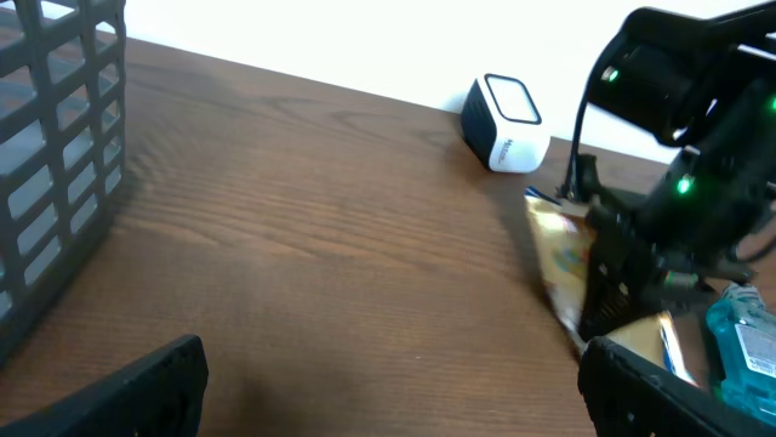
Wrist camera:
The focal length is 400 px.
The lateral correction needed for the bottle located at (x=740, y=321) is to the right.
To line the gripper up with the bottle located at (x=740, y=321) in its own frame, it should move 12.3 in right and 6.4 in down.
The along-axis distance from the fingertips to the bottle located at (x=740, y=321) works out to 7.9 in.
